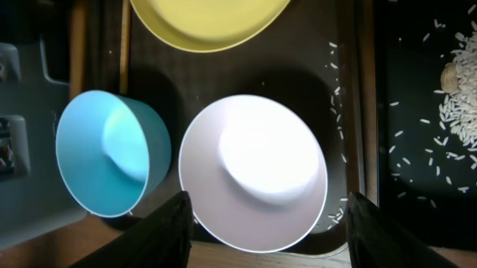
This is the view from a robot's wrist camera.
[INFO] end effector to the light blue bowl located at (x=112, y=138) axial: 7.5 in
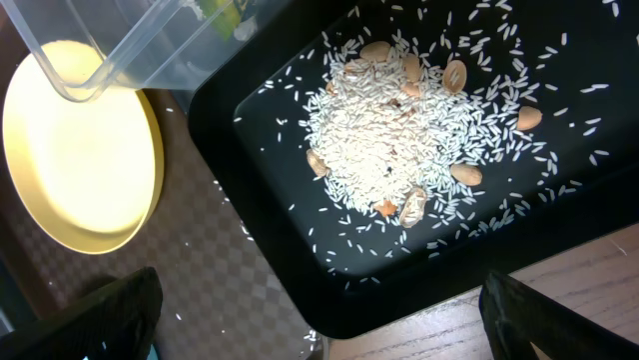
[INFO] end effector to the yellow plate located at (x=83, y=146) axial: 8.4 in
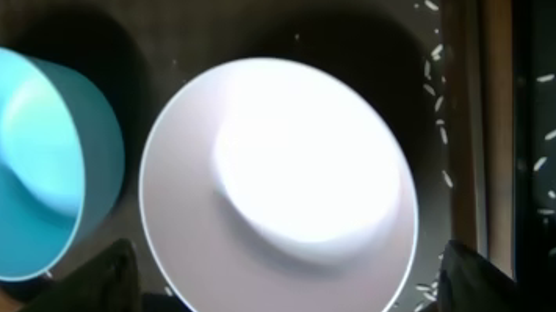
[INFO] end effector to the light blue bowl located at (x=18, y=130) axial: 7.7 in
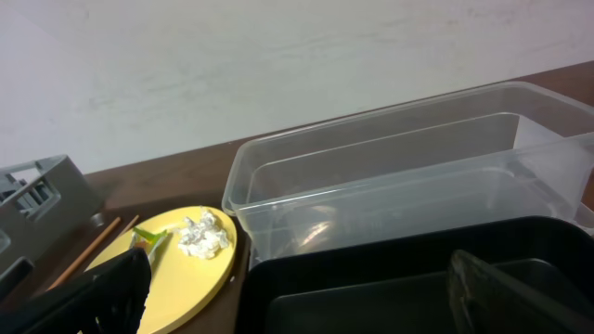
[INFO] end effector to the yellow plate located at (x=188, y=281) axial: 6.7 in
